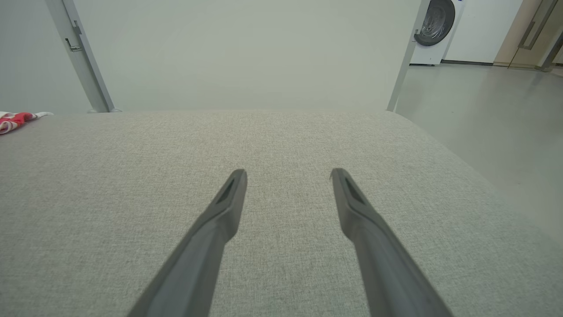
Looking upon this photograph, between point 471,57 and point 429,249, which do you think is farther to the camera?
point 471,57

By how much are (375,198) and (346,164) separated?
0.198ft

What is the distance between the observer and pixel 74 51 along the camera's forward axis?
1.894ft

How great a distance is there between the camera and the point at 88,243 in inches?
6.82

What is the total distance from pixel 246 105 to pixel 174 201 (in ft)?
1.814

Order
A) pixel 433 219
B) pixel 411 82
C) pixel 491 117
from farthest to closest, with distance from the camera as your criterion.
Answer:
1. pixel 411 82
2. pixel 491 117
3. pixel 433 219

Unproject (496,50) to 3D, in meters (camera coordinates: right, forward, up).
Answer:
(2.762, 2.658, 1.366)

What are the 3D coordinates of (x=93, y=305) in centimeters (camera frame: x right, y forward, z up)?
(-13.0, 14.2, -10.2)

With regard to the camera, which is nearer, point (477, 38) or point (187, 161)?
point (187, 161)

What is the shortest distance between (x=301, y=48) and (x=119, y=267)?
647 millimetres

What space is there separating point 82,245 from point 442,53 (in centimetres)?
372.2

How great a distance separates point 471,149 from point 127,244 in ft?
5.673

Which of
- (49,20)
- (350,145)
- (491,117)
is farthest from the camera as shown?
(491,117)

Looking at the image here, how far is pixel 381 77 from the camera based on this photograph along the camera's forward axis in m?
0.700

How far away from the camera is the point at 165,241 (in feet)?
0.587

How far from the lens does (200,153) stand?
0.278 meters

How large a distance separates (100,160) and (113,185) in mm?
58

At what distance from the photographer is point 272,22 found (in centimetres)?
58.9

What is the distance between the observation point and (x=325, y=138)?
33.2 cm

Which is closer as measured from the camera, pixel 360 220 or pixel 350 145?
pixel 360 220

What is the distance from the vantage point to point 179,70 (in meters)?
0.640

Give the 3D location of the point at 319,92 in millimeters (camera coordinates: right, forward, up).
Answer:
(125, 715, 212)

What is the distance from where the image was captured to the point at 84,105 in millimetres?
664
